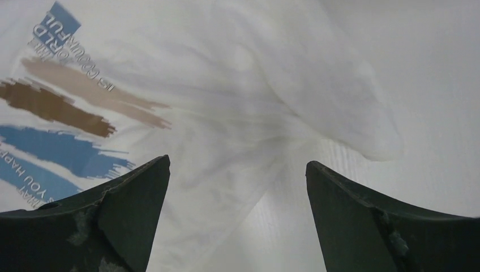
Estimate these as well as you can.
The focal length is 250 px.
Is 300 mm more than the distance from the fingertips to the cloth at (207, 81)?
(a) No (b) Yes
Answer:
(b) Yes
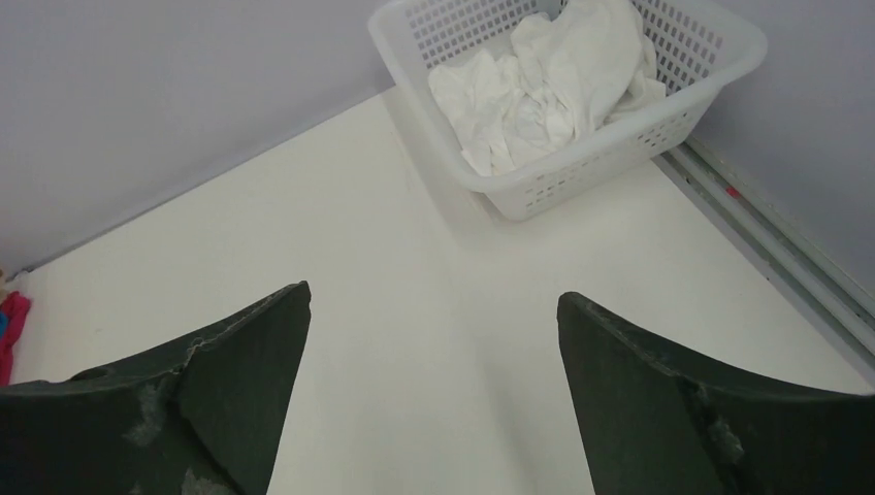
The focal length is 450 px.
Is 600 mm more than the distance from the fingertips to the cloth at (523, 102)?
(a) No (b) Yes
Answer:
(b) Yes
